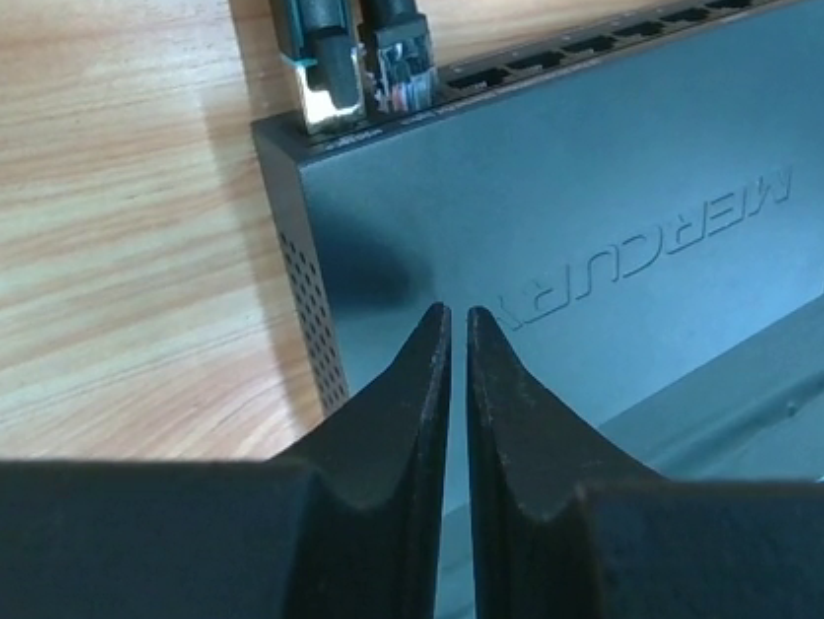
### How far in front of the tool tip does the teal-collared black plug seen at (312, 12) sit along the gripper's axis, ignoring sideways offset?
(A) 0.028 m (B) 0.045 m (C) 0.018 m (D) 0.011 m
(A) 0.028 m

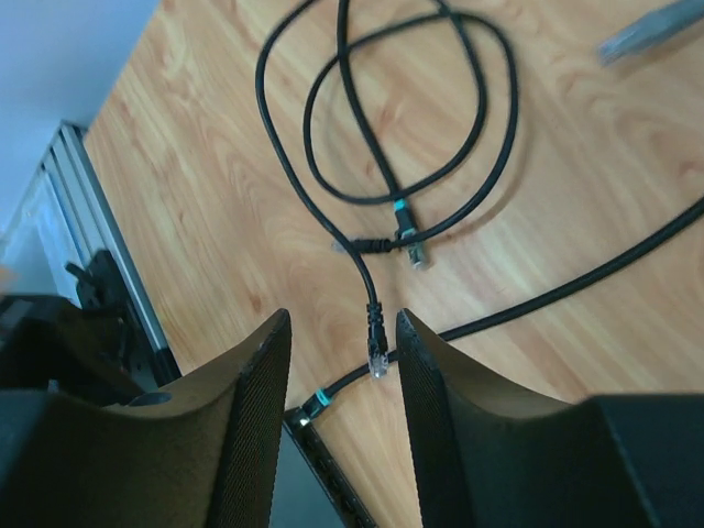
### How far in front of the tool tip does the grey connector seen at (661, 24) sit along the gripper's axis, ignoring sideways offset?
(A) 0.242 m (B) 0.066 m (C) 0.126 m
(C) 0.126 m

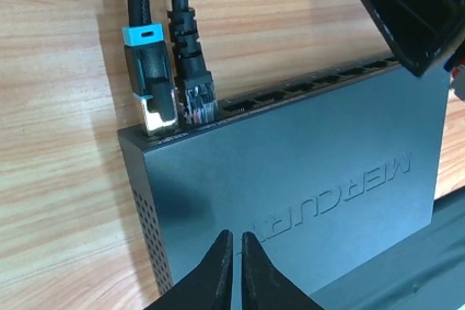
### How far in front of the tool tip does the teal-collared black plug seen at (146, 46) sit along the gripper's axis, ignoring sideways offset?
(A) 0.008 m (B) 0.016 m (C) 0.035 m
(C) 0.035 m

